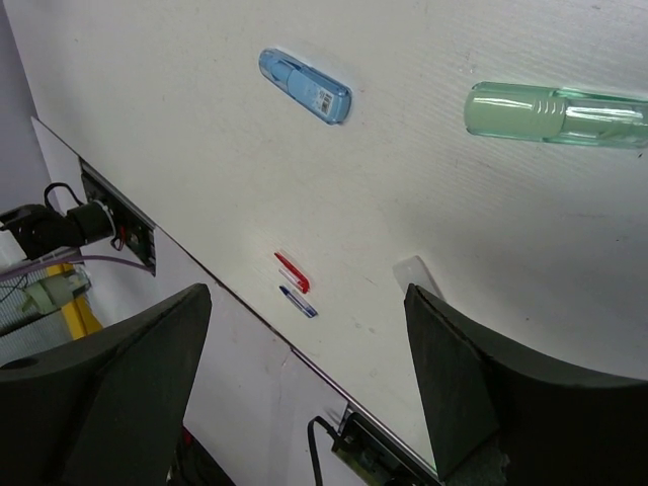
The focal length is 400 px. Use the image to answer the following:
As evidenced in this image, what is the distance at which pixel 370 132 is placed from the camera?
10.77 inches

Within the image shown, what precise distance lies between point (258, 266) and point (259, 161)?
12.6cm

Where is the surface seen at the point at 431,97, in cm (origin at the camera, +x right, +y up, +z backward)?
(6.4, 9.0, -23.5)

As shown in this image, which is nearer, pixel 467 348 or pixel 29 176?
pixel 467 348

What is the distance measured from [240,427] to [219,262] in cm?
36.6

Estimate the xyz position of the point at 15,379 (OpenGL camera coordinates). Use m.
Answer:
(-0.046, -0.019, -0.058)

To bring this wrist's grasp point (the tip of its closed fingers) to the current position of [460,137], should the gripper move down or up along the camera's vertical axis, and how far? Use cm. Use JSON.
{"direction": "up", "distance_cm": 8.3}

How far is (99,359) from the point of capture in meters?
0.08

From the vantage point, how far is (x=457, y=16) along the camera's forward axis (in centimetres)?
20.8

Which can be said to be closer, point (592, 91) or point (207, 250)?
point (592, 91)

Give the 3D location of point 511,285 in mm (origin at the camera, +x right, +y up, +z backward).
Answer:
(118, -23, -249)

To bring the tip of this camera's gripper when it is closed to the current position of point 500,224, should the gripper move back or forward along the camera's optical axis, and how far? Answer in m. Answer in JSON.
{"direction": "forward", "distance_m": 0.089}

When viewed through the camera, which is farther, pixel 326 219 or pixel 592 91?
pixel 326 219

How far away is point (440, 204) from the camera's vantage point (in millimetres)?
260

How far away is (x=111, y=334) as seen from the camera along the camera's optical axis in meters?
0.09

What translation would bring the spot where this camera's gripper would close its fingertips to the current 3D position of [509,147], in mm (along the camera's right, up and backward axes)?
(109, 73, -68)

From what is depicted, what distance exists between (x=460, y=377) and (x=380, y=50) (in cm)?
21.6

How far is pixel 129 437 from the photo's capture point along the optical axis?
0.287ft

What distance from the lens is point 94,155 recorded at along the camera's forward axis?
0.64 m

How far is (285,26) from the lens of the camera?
0.28 m

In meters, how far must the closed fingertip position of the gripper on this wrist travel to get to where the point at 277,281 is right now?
0.28

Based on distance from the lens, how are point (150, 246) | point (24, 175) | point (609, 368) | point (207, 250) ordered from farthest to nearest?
point (24, 175) > point (150, 246) > point (207, 250) > point (609, 368)

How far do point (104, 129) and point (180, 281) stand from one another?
0.25 meters

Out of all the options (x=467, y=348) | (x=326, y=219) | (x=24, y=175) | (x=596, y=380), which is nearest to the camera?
(x=596, y=380)

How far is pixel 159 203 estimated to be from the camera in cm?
54.6

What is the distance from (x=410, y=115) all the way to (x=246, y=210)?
0.708 ft

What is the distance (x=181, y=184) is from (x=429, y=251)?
1.082 ft
